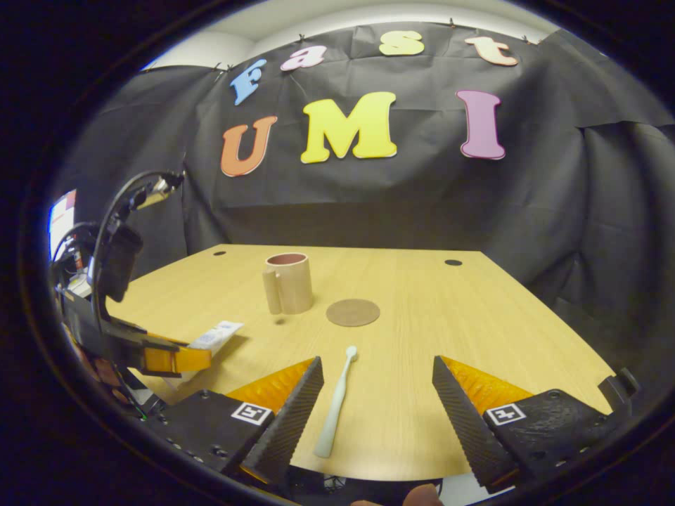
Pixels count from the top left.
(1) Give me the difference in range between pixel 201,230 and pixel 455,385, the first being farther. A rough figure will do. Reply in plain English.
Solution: Around 34 inches, I think.
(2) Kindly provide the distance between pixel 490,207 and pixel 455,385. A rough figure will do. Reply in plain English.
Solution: Best guess: 29 inches.
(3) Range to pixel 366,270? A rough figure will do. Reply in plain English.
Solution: Somewhere near 23 inches.
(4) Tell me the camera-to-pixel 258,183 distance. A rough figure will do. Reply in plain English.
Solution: Estimated at 35 inches.
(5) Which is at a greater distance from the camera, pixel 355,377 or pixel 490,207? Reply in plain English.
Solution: The farther one is pixel 490,207.
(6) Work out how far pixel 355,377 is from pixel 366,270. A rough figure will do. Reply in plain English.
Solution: approx 15 inches
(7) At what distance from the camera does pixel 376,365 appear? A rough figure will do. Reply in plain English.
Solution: Maybe 9 inches.
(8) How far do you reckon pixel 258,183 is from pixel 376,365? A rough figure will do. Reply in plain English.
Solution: Roughly 36 inches in a straight line.
